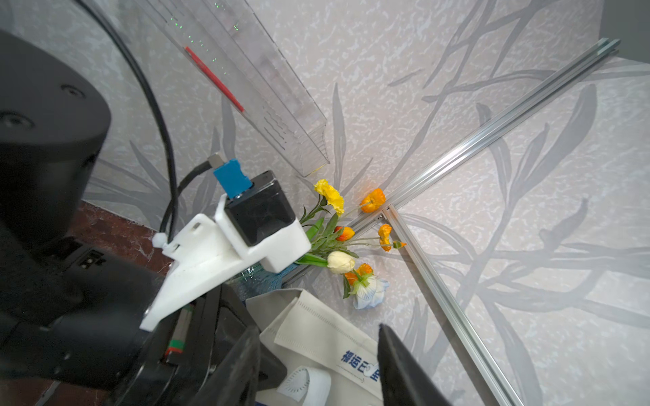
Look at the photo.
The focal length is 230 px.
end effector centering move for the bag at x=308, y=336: 0.8 cm to the left, then 7.3 cm down
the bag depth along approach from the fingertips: 5.0 cm
